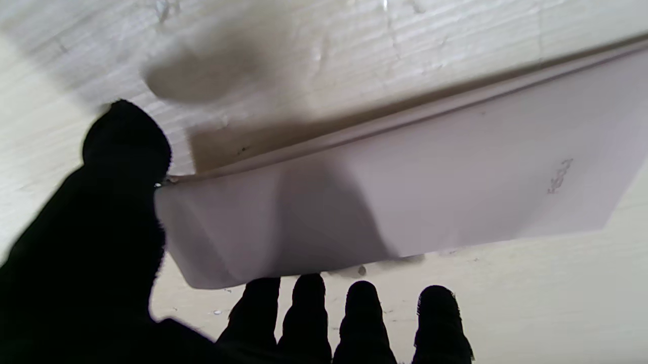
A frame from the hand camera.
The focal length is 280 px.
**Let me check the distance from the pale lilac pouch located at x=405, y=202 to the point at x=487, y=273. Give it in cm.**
approx 10.3 centimeters

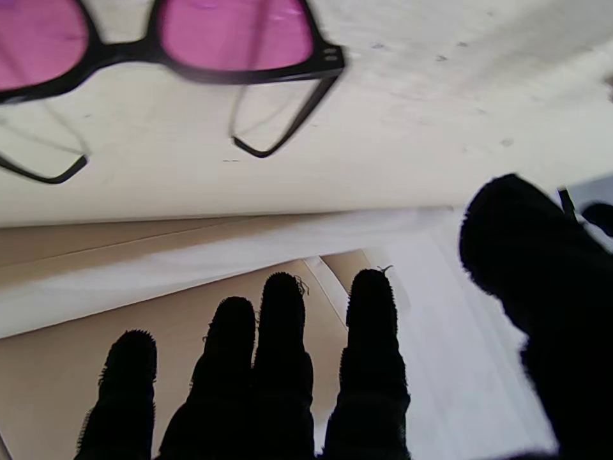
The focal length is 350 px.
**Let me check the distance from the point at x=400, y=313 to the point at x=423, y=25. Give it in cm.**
approx 47.9 centimeters

